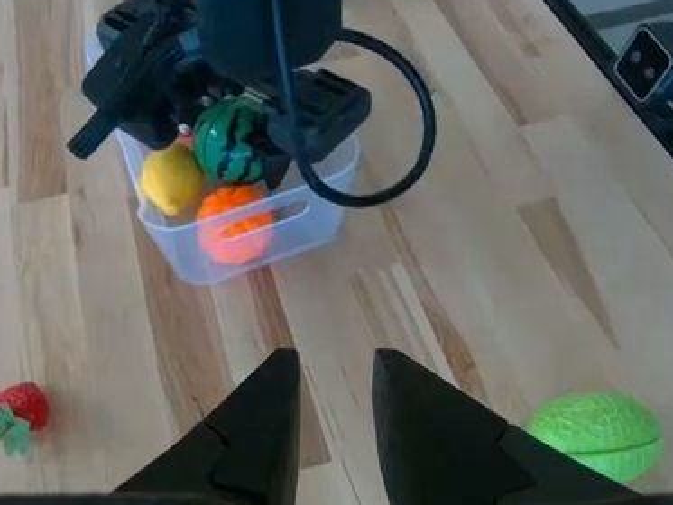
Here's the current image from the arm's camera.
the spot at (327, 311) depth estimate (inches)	15.3
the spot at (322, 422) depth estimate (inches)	13.7
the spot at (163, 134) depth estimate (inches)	12.9
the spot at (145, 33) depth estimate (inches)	11.8
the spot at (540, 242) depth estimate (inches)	16.5
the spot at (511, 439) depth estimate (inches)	2.9
